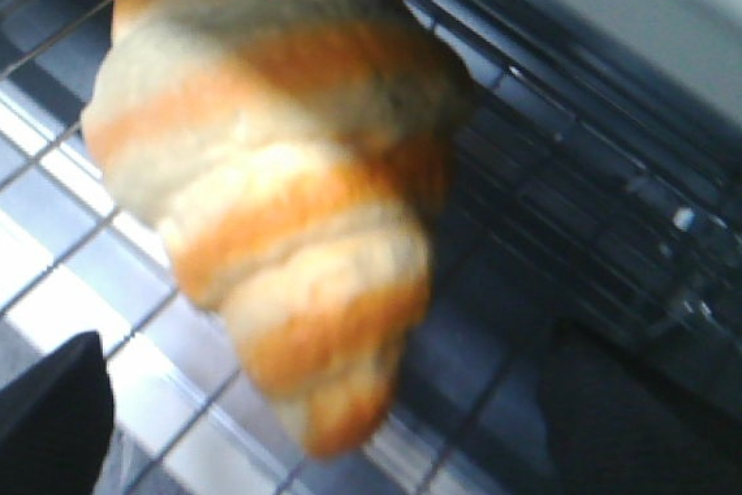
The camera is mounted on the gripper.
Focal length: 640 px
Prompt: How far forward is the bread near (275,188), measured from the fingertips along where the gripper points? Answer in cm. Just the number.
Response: 2.2

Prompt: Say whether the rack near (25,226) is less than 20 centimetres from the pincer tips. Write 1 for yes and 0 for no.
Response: 1

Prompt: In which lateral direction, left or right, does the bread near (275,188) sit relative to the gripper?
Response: left

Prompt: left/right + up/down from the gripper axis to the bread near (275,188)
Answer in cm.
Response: left 1.1, then up 2.8

